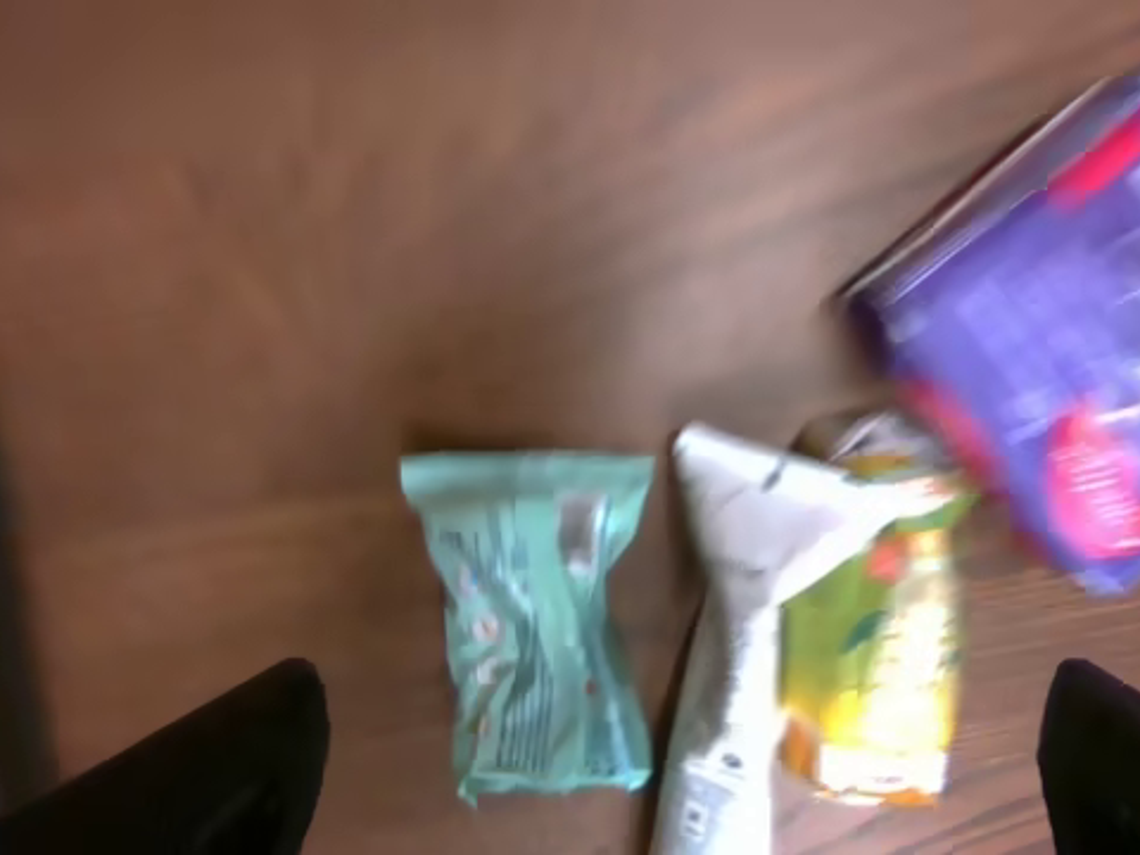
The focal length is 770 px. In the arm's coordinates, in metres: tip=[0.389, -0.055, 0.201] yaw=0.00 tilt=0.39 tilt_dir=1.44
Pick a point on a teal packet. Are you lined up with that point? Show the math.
Teal packet: at (533, 511)
Spot straight below the gripper: (638, 487)
Offset right in the picture ≈ -0.037 m
Offset up in the picture ≈ -0.007 m
Picture right, in the arm's axes = (cos(yaw), sin(yaw)) = (cos(0.00), sin(0.00)) = (1.000, 0.000)
Picture up, in the arm's axes = (-sin(yaw), cos(yaw)) = (0.000, 1.000)
Move = offset right * picture right + offset up * picture up = -0.037 * (1.000, 0.000) + (-0.007) * (0.000, 1.000) = (-0.037, -0.007) m
Goal = tip + move = (0.389, -0.055) + (-0.037, -0.007) = (0.352, -0.062) m
Distance to move = sqrt((-0.037)^2 + (-0.007)^2) = 0.038 m
Lined up (within 0.02 m)? 0.038 >= 0.02, so no
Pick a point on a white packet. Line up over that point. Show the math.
White packet: at (787, 514)
Spot straight below the gripper: (638, 487)
Offset right in the picture ≈ 0.047 m
Offset up in the picture ≈ -0.004 m
Picture right, in the arm's axes = (cos(yaw), sin(yaw)) = (cos(0.00), sin(0.00)) = (1.000, 0.000)
Picture up, in the arm's axes = (-sin(yaw), cos(yaw)) = (0.000, 1.000)
Move = offset right * picture right + offset up * picture up = 0.047 * (1.000, 0.000) + (-0.004) * (0.000, 1.000) = (0.047, -0.004) m
Goal = tip + move = (0.389, -0.055) + (0.047, -0.004) = (0.436, -0.059) m
Distance to move = sqrt(0.047^2 + (-0.004)^2) = 0.047 m
Already lined up (within 0.02 m)? 0.047 >= 0.02, so no
